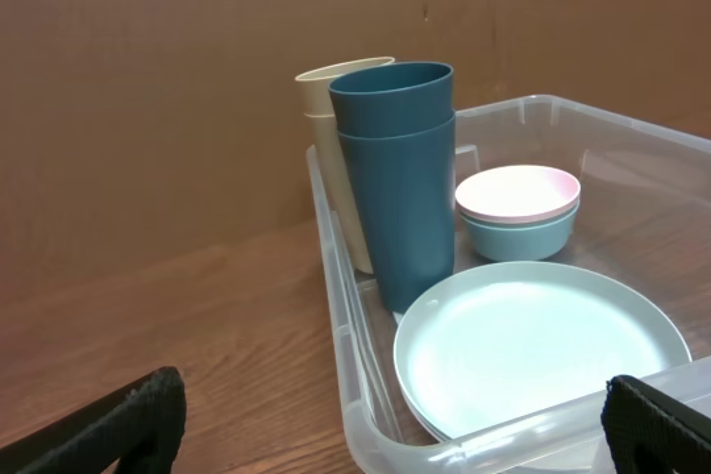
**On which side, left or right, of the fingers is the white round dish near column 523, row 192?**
Right.

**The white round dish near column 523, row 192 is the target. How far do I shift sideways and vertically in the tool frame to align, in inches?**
4.8 inches to the right; 2.8 inches down.

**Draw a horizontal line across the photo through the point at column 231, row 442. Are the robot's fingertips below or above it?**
Above.

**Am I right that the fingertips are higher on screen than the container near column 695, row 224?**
No.

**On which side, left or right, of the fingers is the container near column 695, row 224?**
Right.

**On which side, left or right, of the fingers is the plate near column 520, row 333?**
Right.

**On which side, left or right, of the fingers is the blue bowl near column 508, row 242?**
Right.

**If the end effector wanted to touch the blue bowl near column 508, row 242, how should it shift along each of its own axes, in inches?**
3.9 inches to the right; 4.0 inches down; 10.9 inches forward.

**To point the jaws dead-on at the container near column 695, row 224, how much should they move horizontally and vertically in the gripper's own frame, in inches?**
8.8 inches to the right; 2.3 inches down.

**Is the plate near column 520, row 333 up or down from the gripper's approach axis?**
Down.

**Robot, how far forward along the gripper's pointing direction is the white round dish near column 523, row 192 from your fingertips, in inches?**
Around 12.6 inches.

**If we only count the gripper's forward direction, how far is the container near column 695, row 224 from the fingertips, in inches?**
Around 8.7 inches.

